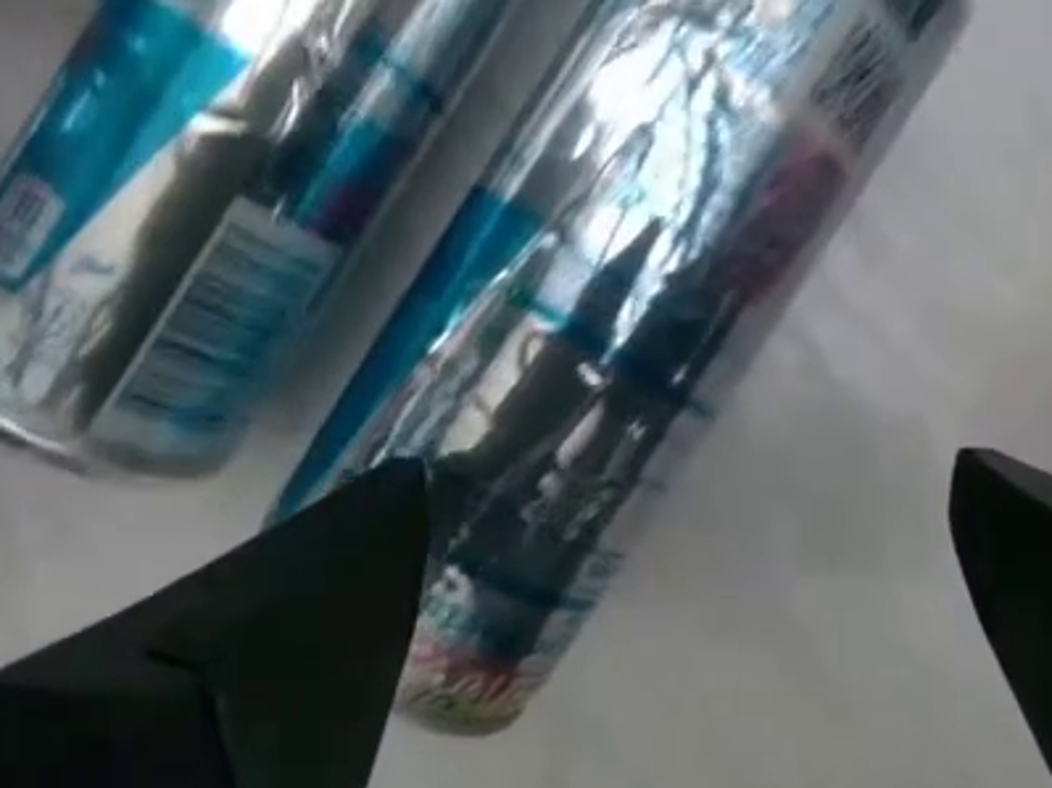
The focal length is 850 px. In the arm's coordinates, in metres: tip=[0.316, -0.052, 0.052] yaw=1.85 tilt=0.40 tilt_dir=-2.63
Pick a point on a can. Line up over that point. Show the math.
Can: at (257, 88)
Spot straight below the gripper: (697, 458)
Gap right in the image ≈ -0.062 m
Gap up in the image ≈ 0.055 m
Image right, in the arm's axes = (cos(yaw), sin(yaw)) = (cos(1.85), sin(1.85)) = (-0.276, 0.961)
Image up, in the arm's axes = (-sin(yaw), cos(yaw)) = (-0.961, -0.276)
Move = gap right × image right + gap up × image up = -0.062 × (-0.276, 0.961) + 0.055 × (-0.961, -0.276) = (-0.036, -0.075) m
Goal = tip + move = (0.316, -0.052) + (-0.036, -0.075) = (0.280, -0.127) m
Length of the move = √((-0.036)² + (-0.075)²) = 0.083 m
Lined up before the move (within 0.02 m)? 0.083 ≥ 0.02, so no
